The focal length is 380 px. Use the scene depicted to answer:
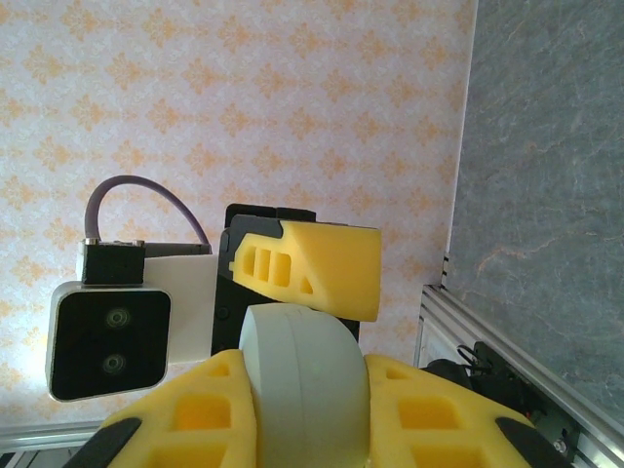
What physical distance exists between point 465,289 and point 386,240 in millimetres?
189

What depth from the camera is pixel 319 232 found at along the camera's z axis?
11.9 centimetres

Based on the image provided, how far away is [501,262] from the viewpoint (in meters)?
0.573

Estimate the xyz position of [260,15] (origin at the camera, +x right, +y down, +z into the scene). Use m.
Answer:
(-0.096, -0.375, 0.657)

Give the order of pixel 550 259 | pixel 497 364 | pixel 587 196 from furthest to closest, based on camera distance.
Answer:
pixel 497 364 → pixel 550 259 → pixel 587 196

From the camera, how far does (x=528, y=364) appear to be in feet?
1.682

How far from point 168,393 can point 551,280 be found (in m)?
0.519

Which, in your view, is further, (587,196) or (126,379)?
(587,196)

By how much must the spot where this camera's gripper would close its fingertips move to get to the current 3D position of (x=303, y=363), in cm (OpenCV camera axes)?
(-0.3, -0.8, -1.6)

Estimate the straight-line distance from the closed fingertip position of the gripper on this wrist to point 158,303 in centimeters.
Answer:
9.0

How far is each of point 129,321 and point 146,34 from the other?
25.29 inches

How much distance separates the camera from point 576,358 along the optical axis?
0.438 meters

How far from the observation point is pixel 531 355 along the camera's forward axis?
50.9cm

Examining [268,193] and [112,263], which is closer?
[112,263]

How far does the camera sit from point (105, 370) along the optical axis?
0.477 ft

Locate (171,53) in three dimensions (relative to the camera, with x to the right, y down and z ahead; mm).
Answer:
(-248, -304, 647)

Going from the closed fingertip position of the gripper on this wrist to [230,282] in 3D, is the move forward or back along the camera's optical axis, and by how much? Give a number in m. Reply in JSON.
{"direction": "forward", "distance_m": 0.079}

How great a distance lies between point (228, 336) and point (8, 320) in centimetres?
76.8

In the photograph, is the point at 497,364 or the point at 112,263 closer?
the point at 112,263

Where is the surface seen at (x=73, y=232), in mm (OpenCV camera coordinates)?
(-441, 3, 688)

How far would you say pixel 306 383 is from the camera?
0.075m

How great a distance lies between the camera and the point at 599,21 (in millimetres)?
411

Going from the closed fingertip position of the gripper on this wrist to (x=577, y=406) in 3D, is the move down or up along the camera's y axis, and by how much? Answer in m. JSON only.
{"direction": "down", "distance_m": 0.168}

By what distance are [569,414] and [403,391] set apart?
1.671 ft

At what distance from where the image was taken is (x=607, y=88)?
1.313ft

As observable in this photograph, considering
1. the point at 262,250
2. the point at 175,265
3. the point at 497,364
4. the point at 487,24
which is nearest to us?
the point at 262,250

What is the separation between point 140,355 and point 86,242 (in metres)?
0.051
